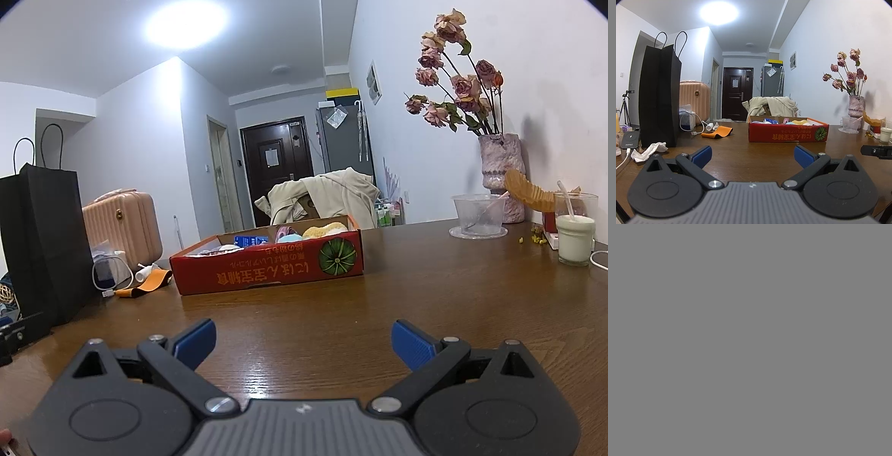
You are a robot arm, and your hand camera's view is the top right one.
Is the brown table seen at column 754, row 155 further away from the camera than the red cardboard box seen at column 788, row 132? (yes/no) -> No
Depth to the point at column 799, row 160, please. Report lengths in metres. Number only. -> 0.121
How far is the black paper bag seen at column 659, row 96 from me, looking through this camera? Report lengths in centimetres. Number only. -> 31.0
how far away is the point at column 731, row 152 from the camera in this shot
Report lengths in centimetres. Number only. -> 35.9
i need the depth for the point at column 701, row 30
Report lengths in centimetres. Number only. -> 254.1
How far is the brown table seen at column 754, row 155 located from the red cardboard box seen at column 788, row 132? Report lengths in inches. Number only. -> 6.8
